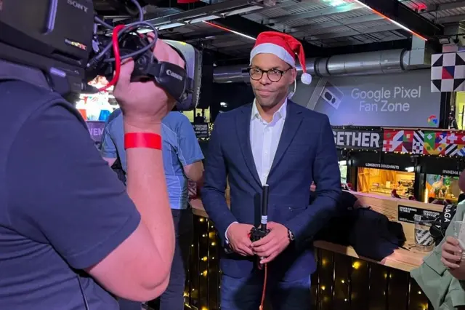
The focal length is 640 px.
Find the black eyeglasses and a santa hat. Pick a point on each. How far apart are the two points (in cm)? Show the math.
Black eyeglasses: pixel (269, 73), depth ≈ 226.1 cm
Santa hat: pixel (282, 50), depth ≈ 235.3 cm
Difference in the image plane ≈ 11.0 cm
Depth difference = 235.3 − 226.1 = 9.2 cm
Distance = √(difference in the image plane² + depth difference²) = √(11.0² + 9.2²) = 14.3 cm
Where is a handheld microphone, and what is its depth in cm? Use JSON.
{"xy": [263, 221], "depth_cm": 208.9}
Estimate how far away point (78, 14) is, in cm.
133.1
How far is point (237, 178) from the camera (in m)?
2.283
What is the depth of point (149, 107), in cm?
145.7
